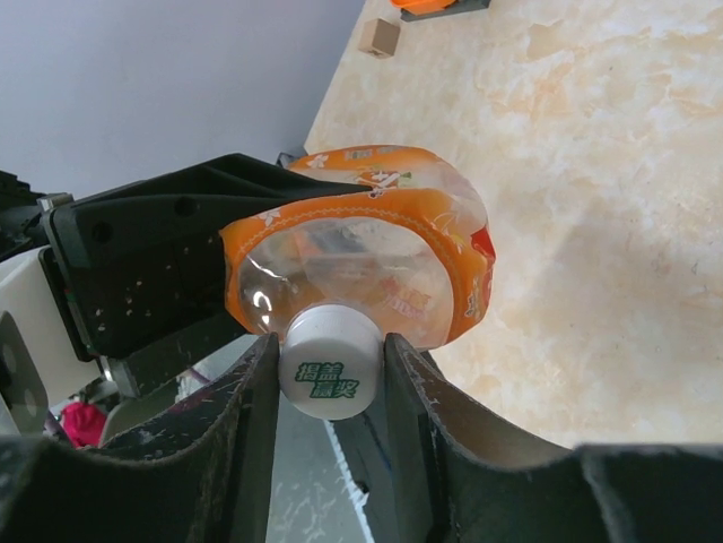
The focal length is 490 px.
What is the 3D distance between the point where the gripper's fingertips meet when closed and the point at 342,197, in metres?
0.05

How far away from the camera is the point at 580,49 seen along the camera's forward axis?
336 mm

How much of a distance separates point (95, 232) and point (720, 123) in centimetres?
30.1

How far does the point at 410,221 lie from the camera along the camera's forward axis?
6.76 inches

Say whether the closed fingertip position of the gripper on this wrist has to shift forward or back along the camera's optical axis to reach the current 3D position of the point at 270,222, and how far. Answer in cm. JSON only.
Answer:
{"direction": "forward", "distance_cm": 2.7}

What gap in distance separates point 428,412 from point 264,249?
4.08 inches

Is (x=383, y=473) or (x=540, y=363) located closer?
(x=540, y=363)

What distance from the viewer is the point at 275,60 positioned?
67.2cm

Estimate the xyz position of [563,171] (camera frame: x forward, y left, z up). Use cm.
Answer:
(33.2, -13.5, 6.7)

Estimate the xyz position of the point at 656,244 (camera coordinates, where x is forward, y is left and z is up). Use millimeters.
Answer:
(274, -164, 15)

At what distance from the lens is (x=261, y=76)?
26.76 inches

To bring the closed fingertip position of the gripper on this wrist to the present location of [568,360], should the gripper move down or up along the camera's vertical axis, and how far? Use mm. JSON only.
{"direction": "down", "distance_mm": 34}

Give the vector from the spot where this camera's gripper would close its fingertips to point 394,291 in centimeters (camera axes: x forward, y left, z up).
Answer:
(2.0, -2.0, 1.5)

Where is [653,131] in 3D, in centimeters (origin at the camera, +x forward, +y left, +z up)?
(28.5, -16.9, 8.1)

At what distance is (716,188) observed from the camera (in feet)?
0.83

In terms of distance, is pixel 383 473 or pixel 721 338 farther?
pixel 383 473

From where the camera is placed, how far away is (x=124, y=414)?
189.1cm

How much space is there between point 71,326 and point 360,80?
49.1 centimetres

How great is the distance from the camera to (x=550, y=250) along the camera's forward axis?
33.1cm

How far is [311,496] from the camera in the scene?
52.1cm

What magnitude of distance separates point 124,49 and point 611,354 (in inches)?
24.82

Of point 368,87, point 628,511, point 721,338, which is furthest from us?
point 368,87

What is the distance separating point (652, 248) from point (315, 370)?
22.8 cm

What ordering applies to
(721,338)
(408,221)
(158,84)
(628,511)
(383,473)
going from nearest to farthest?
1. (628,511)
2. (408,221)
3. (721,338)
4. (383,473)
5. (158,84)

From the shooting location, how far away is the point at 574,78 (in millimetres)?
336

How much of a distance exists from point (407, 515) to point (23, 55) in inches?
27.19

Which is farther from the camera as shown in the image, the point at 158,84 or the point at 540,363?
the point at 158,84
